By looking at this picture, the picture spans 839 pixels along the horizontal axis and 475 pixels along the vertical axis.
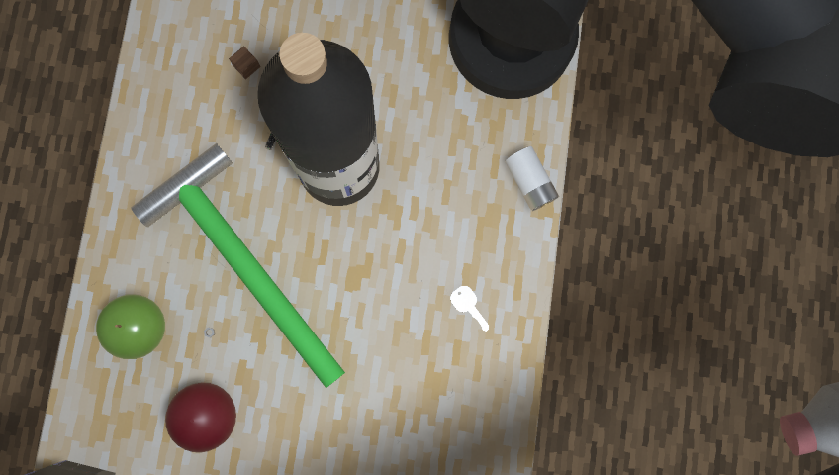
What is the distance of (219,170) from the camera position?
77.5 centimetres

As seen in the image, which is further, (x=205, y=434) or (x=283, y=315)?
(x=283, y=315)

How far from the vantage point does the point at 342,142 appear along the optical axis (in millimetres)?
562

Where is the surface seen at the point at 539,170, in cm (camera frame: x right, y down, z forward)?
(12.6, -7.0, 77.1)

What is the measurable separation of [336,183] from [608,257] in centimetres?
115.6

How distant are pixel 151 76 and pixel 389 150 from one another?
27.2 cm

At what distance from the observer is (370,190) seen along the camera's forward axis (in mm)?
793

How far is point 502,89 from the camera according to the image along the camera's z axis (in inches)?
30.86

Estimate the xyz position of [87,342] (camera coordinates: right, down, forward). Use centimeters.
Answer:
(-34.3, 10.9, 76.2)

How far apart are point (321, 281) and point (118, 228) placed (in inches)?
8.74

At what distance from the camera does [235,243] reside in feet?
2.487

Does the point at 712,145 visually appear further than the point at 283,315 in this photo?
Yes

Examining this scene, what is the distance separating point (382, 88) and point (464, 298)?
0.809 ft

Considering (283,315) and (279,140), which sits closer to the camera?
(279,140)

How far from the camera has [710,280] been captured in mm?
1713

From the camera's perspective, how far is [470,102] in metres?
0.812

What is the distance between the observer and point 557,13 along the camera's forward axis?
1.995ft
